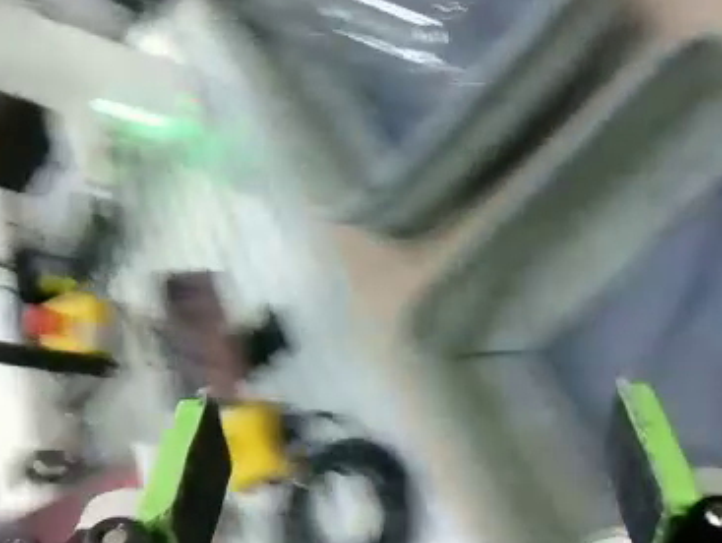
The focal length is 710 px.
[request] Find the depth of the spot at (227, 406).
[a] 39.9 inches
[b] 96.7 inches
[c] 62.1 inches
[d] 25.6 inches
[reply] d
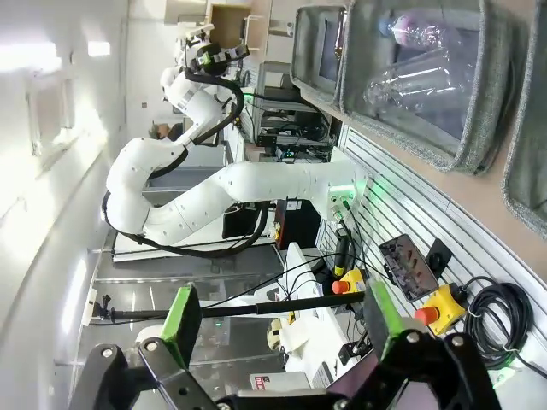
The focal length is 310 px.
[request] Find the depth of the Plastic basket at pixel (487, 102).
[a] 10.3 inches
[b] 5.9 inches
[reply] a
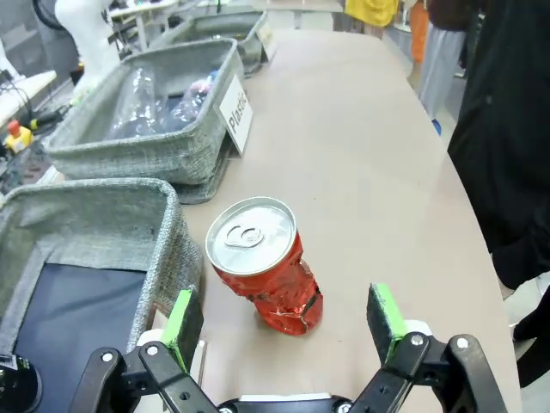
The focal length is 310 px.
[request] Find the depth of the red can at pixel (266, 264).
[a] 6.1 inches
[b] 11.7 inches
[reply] a
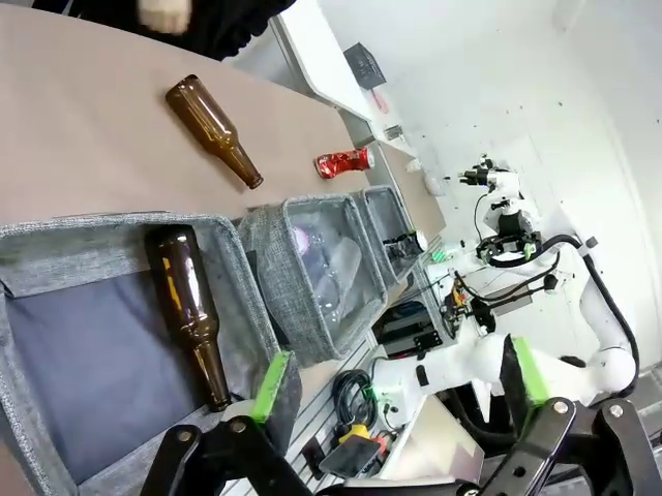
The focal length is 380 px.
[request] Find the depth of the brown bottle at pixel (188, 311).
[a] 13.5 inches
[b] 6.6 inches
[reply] a
